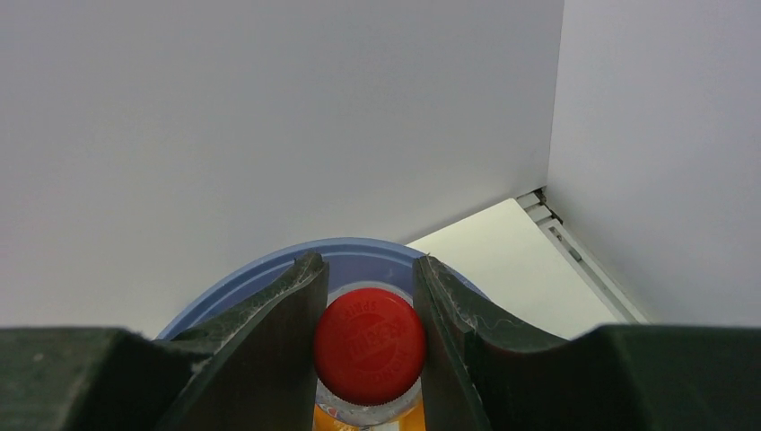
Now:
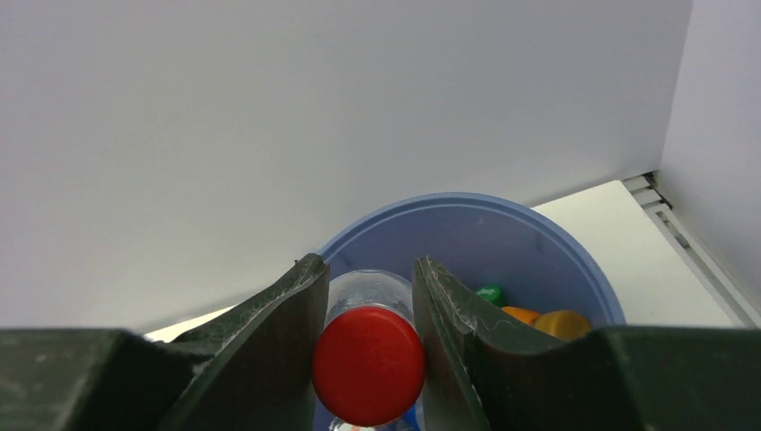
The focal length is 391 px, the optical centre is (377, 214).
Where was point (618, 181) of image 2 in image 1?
[513, 199]
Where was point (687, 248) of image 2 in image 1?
[580, 261]
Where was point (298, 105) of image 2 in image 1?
[149, 129]
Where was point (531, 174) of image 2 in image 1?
[430, 196]
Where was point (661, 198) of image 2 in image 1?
[552, 214]
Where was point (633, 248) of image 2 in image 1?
[533, 265]
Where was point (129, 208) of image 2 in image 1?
out of view
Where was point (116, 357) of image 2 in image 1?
on the gripper
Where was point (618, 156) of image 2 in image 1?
[511, 174]
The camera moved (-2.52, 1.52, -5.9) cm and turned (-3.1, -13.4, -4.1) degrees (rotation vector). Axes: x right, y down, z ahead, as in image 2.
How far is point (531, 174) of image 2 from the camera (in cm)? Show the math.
In image 1: (430, 196)
Lens distortion: small
With the camera's turn undone = (430, 196) rotated by (3.1, 13.4, 4.1) degrees = (530, 180)
Parallax in y = 180 - 174 = 6 px, too small to triangulate
Depth by eye: about 56.8 cm
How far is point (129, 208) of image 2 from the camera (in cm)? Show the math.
In image 1: out of view, so can't triangulate
Depth by eye: about 54.6 cm
